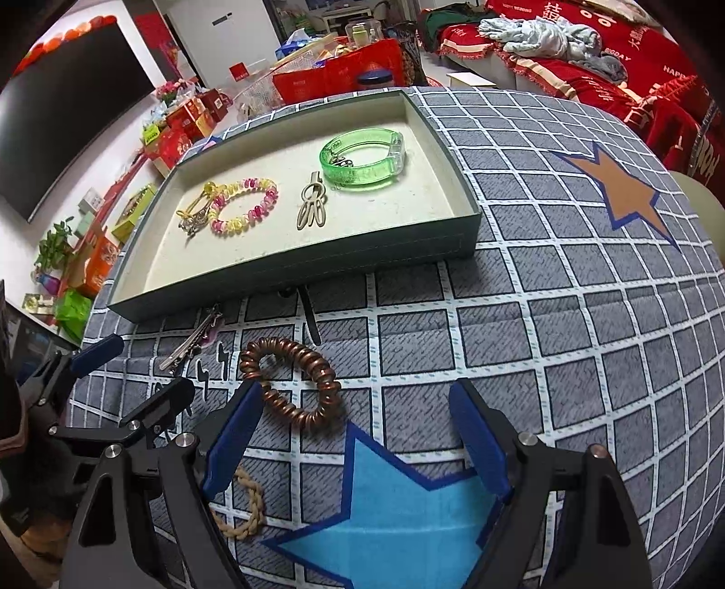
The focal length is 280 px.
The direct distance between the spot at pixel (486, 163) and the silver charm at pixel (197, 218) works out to 27.3 centimetres.
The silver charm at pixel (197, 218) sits 23.3 centimetres from the camera.
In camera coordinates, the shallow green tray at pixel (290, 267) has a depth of 15.4 centimetres.
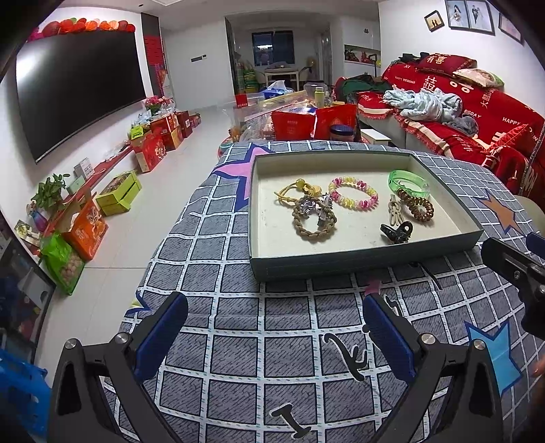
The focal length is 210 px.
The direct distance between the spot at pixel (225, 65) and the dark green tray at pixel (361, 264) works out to 491.3 centimetres.
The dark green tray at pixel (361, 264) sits 18.3 centimetres from the camera.
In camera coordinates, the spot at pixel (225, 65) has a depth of 333.3 centimetres.
